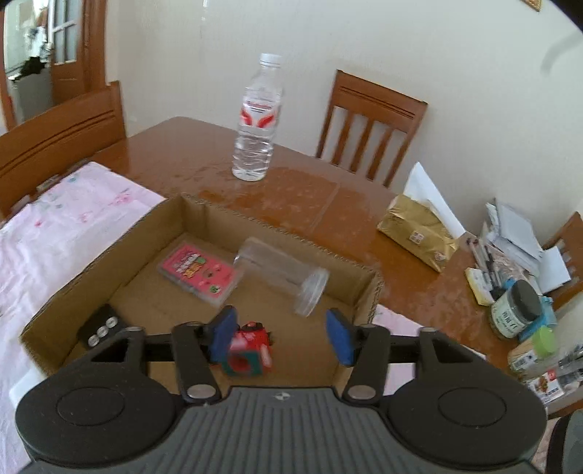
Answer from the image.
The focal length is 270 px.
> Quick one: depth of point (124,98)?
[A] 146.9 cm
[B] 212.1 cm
[A]
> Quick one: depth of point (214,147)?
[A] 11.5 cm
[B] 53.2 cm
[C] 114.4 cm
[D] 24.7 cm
[B]
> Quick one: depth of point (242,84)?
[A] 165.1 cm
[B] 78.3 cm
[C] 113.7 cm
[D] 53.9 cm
[C]
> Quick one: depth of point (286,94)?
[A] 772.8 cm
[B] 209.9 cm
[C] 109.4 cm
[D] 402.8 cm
[C]
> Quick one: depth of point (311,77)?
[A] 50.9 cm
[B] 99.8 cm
[B]
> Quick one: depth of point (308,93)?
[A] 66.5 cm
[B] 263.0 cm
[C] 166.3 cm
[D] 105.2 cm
[D]
